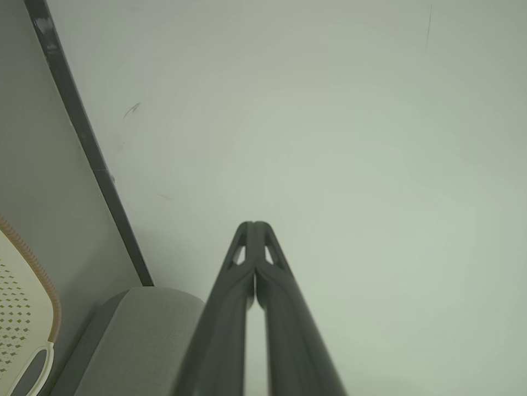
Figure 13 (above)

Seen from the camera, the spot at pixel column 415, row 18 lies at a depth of 45.8 cm.
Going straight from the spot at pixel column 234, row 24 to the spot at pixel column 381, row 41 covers 26.6 cm.
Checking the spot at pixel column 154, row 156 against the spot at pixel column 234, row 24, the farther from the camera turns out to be the spot at pixel column 154, row 156.
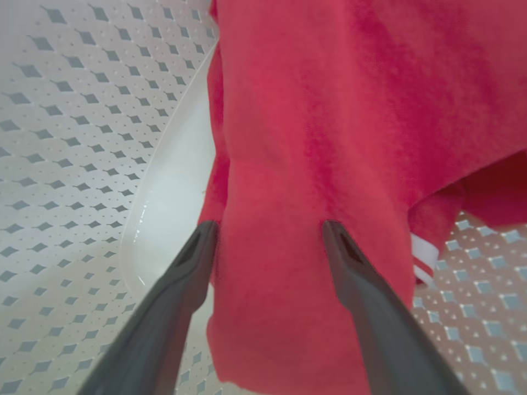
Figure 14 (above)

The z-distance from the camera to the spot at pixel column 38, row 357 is 14.6 cm.
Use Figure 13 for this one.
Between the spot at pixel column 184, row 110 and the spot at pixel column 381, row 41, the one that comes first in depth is the spot at pixel column 381, row 41.
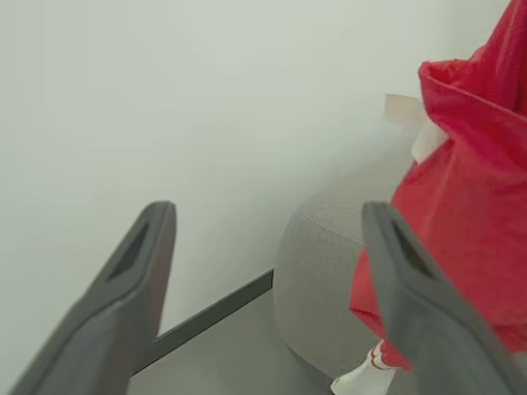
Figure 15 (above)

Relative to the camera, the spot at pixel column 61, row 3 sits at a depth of 64.9 cm.
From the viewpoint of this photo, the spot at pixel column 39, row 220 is 72.7 cm away.
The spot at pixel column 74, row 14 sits 66.3 cm from the camera.
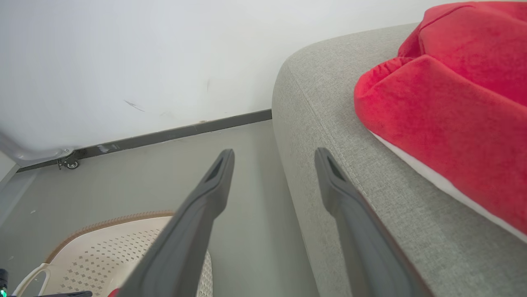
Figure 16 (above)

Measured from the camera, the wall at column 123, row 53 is 59.7 cm away.
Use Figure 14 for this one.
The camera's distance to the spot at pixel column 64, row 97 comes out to 16.1 cm.
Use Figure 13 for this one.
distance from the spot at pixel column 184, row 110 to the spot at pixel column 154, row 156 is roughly 13.7 cm
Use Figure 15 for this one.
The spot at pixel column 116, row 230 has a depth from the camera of 81.3 cm.
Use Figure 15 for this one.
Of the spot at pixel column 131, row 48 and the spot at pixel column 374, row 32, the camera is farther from the spot at pixel column 374, row 32.
